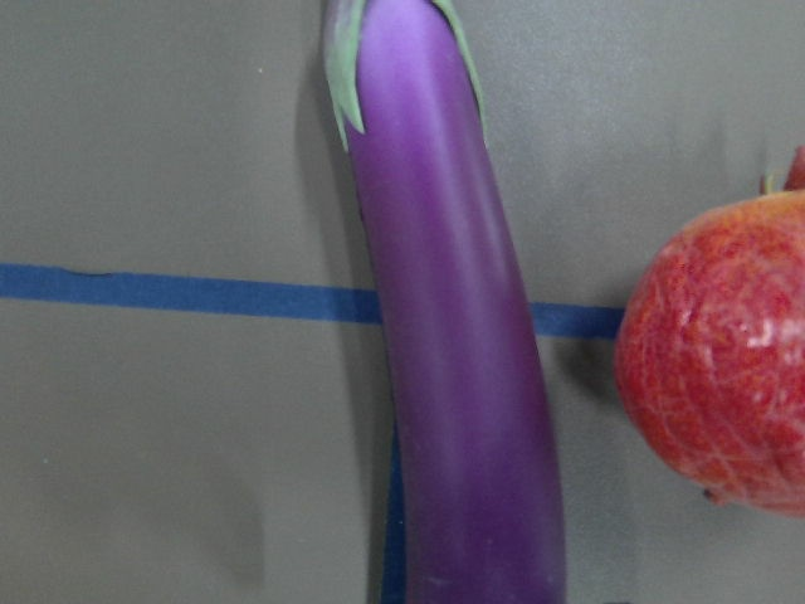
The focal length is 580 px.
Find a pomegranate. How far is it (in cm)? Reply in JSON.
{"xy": [711, 336], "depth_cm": 12.4}
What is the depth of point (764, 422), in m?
0.116
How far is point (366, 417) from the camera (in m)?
0.172
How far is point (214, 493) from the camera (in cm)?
16.8
